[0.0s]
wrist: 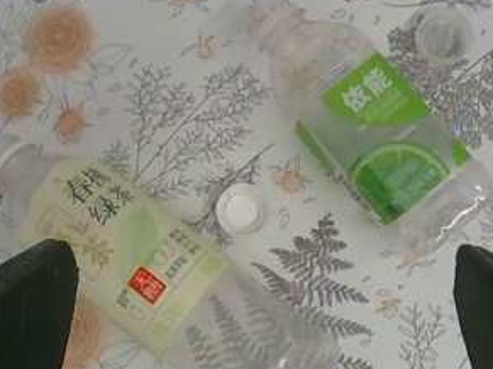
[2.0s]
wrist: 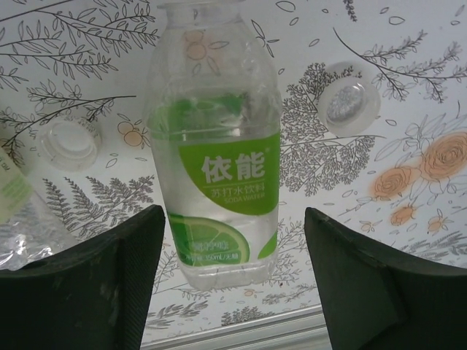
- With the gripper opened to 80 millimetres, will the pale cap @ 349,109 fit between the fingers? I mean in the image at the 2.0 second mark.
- yep
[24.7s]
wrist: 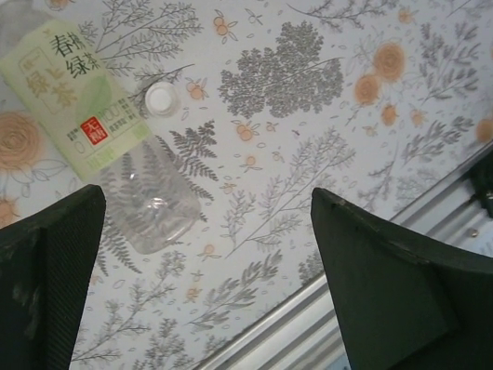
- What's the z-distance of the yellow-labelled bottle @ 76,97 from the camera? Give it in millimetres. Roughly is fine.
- 237 millimetres, roughly.
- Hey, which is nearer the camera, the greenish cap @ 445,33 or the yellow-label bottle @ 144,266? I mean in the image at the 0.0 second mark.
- the yellow-label bottle
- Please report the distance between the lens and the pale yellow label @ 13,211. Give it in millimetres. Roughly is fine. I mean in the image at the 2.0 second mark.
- Estimated at 139 millimetres.
